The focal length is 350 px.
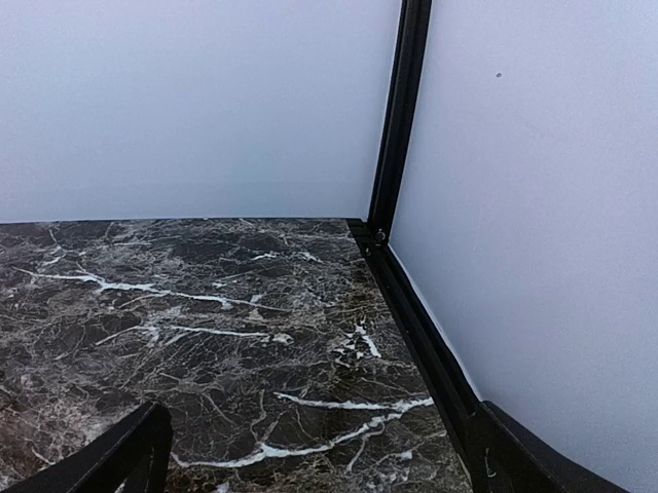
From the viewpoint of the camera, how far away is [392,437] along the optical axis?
0.695 ft

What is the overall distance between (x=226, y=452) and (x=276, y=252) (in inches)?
9.41

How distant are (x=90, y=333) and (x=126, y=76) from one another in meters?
0.31

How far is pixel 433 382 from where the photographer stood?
267mm

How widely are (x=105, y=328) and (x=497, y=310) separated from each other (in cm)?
33.8

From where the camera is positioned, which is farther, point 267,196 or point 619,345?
point 267,196

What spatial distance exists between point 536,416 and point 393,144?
1.218ft

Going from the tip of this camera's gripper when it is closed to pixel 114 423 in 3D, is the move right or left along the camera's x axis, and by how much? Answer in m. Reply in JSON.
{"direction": "left", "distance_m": 0.139}

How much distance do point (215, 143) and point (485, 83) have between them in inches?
13.01

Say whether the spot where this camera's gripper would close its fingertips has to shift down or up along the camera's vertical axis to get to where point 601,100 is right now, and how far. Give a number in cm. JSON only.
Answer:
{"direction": "up", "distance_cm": 14.9}

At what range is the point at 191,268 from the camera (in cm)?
35.2

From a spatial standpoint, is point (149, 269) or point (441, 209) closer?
point (149, 269)

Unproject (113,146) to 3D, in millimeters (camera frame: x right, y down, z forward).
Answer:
(-274, -135, 402)

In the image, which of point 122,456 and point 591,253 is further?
point 591,253

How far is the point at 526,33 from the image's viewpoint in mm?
223

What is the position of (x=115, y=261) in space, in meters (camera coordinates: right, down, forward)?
(-0.224, 0.015, 0.344)

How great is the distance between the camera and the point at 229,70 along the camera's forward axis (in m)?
0.39

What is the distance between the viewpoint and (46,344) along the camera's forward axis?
0.757ft

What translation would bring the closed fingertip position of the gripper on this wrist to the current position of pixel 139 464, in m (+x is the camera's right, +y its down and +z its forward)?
(-0.049, 0.006, -0.020)

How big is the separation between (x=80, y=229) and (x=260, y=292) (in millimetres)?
274

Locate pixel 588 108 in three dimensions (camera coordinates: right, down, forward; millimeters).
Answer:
(183, -95, 178)

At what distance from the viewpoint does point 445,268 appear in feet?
1.18

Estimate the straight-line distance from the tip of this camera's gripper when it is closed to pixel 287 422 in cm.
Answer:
14.1

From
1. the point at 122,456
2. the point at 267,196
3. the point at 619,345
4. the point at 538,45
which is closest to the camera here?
the point at 122,456

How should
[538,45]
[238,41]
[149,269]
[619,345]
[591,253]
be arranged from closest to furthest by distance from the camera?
[619,345]
[591,253]
[538,45]
[149,269]
[238,41]

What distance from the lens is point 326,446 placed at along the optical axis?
20.3cm

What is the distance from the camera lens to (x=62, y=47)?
31.8 cm
